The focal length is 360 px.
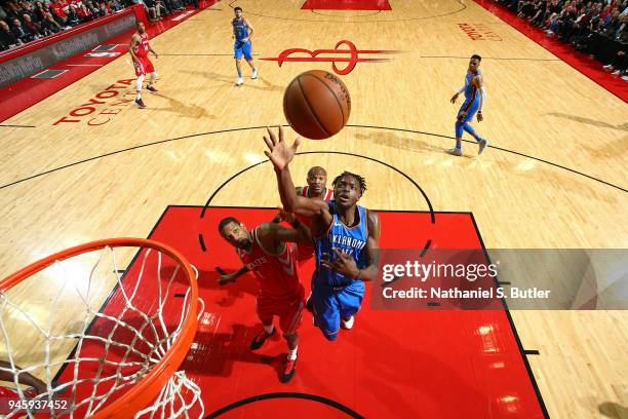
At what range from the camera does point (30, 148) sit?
21.2ft

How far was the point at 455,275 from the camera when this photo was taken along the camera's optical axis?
396 cm

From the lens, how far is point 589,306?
3.69 m

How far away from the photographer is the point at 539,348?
3.30m

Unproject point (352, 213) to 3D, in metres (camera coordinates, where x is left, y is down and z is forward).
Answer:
(-0.28, 0.03, 2.61)

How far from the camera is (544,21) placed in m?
13.6

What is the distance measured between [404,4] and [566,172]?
14957 mm

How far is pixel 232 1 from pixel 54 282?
18.3 metres

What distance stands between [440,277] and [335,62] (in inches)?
313

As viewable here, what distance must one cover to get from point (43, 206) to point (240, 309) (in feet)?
11.7

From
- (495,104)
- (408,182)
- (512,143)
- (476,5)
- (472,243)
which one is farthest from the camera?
(476,5)

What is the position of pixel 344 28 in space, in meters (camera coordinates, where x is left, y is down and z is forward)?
(-1.12, -6.68, 13.37)

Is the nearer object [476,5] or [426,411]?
[426,411]

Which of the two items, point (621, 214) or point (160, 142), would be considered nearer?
point (621, 214)

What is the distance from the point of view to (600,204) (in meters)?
4.97

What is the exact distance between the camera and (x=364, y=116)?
732 cm

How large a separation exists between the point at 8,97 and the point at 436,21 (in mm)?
14232

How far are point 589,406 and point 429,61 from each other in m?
9.38

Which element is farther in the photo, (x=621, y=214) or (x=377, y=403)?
(x=621, y=214)

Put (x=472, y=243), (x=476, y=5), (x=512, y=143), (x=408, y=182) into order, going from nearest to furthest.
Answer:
(x=472, y=243)
(x=408, y=182)
(x=512, y=143)
(x=476, y=5)

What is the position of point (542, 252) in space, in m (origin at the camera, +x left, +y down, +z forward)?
(-2.69, 0.50, 4.26)

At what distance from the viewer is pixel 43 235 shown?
15.1ft

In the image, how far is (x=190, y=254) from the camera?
4254 millimetres
